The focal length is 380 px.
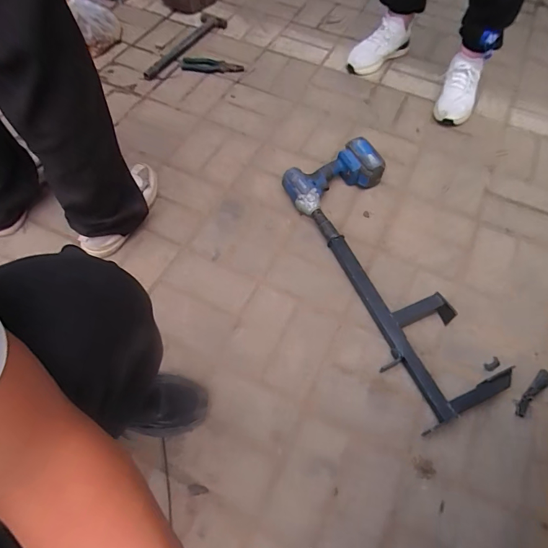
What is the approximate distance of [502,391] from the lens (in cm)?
69.8

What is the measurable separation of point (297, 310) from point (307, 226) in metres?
0.214

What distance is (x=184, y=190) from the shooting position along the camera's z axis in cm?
96.6

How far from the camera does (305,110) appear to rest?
1.132 m

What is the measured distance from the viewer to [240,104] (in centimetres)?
113.7

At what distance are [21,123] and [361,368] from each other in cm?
70.4

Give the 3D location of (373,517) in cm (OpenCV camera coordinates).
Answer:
(16.3, 39.8, 61.6)

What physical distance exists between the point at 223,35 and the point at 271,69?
21.9 cm

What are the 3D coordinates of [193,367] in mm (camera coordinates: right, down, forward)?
(-156, 181, 737)

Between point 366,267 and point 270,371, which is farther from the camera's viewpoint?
point 366,267

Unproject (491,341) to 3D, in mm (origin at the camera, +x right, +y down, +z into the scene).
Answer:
(439, 137, 760)

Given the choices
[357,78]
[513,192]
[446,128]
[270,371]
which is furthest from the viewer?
[357,78]

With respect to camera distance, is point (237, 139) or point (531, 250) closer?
point (531, 250)

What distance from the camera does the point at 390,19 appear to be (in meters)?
1.165

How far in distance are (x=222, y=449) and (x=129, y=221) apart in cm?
50.3

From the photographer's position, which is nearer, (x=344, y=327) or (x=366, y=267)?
(x=344, y=327)

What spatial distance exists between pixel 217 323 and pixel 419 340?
417mm

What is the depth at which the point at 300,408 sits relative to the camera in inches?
27.70

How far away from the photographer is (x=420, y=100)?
1186 millimetres

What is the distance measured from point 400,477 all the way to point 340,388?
176 millimetres

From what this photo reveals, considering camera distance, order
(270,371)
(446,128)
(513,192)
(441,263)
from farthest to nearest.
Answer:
(446,128)
(513,192)
(441,263)
(270,371)

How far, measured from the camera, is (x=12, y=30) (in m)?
0.471

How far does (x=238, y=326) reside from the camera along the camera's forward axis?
2.594 feet
